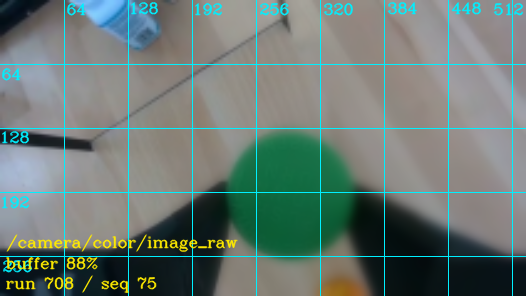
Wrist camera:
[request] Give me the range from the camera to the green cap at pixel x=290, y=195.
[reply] around 9.0 cm
